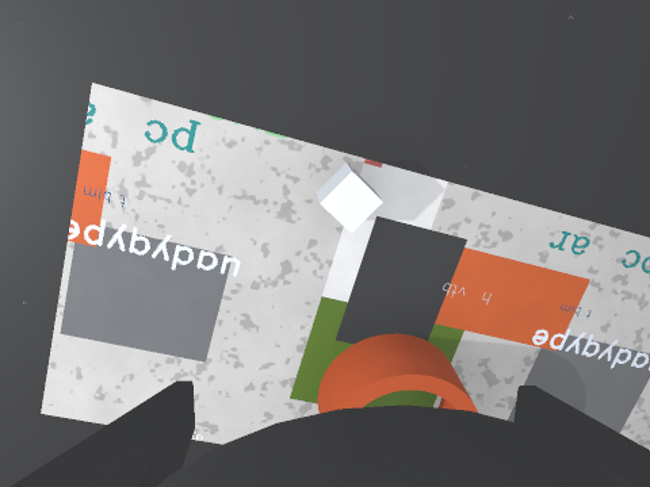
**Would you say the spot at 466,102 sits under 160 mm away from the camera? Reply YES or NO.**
NO

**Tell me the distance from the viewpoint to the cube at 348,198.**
303 mm

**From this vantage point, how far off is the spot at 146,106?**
301 mm

